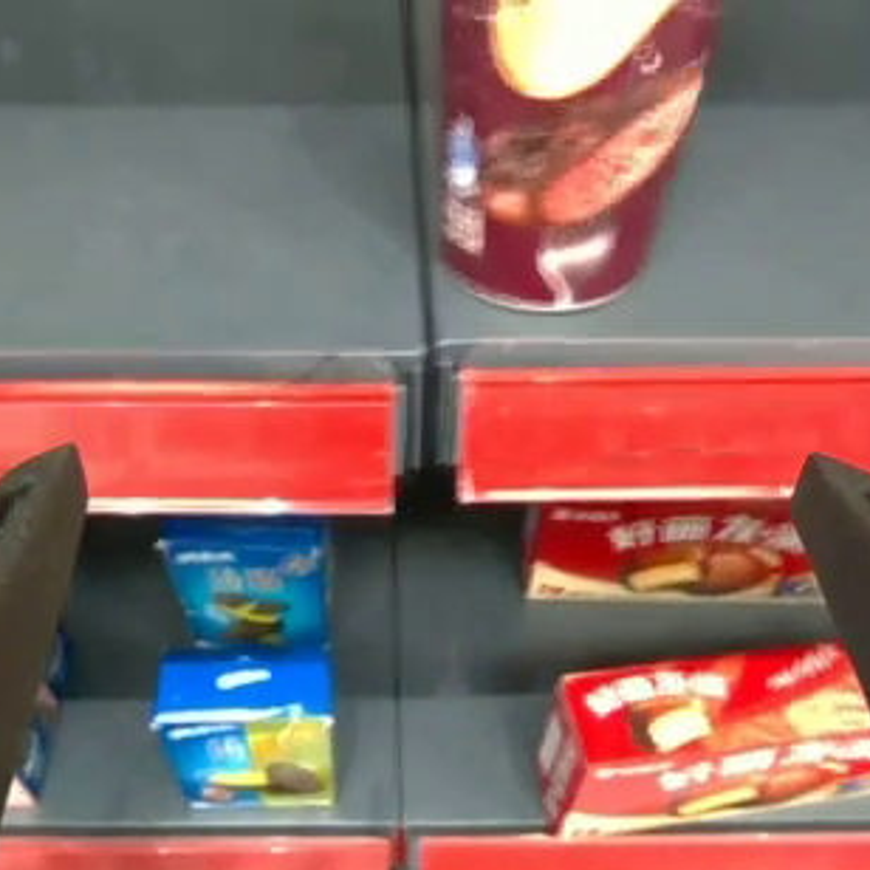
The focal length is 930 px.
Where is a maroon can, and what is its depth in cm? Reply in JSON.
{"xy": [569, 145], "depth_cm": 22.8}
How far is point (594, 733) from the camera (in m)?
0.50
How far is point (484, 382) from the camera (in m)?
0.26
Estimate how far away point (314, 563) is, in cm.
56.6
